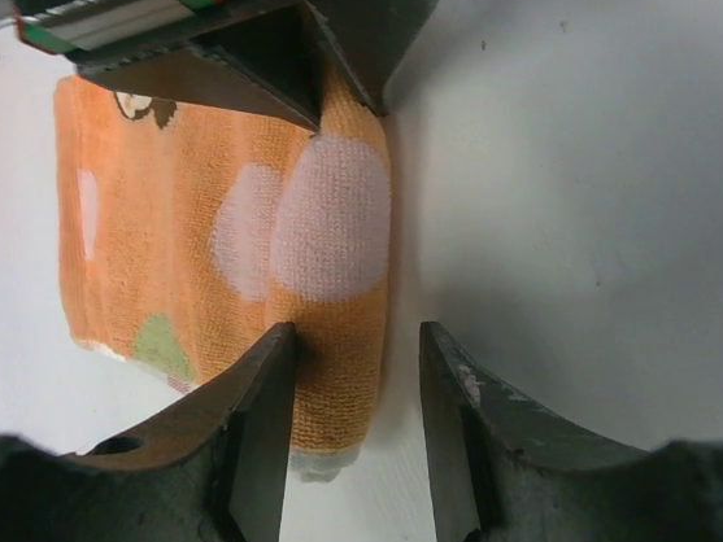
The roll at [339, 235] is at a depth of 14.7 centimetres.
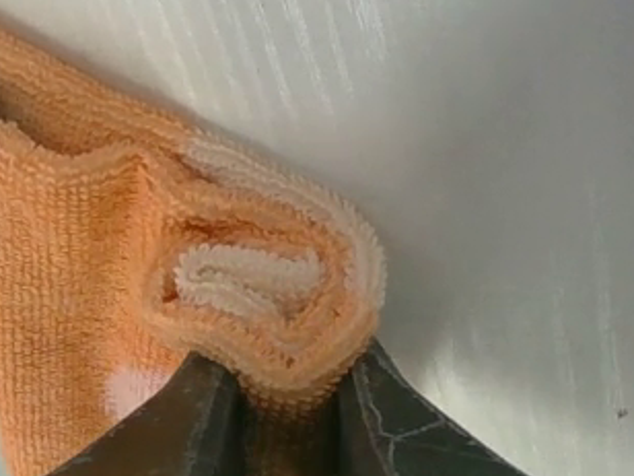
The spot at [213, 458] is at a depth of 8.8 centimetres.
